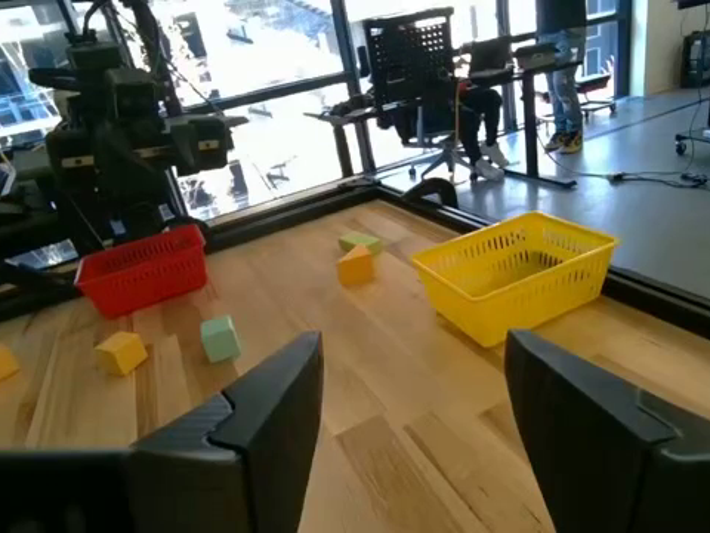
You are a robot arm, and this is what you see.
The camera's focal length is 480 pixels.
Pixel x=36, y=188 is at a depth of 3 feet.
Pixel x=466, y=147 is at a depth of 11 feet.
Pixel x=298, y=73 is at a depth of 11 feet.
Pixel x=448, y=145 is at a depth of 10 feet.
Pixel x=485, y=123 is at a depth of 11 feet.
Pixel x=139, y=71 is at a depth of 2 feet.
